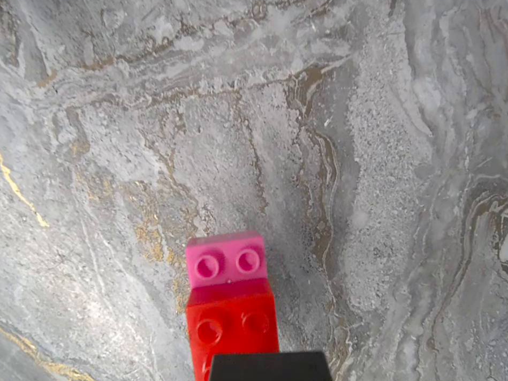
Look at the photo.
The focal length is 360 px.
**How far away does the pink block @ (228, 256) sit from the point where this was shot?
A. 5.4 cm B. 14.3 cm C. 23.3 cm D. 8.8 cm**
B.

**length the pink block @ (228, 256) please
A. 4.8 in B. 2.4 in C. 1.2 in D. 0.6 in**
C.

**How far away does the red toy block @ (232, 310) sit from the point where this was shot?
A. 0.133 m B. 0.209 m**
A.

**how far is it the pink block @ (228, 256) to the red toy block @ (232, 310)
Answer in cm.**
2.1 cm

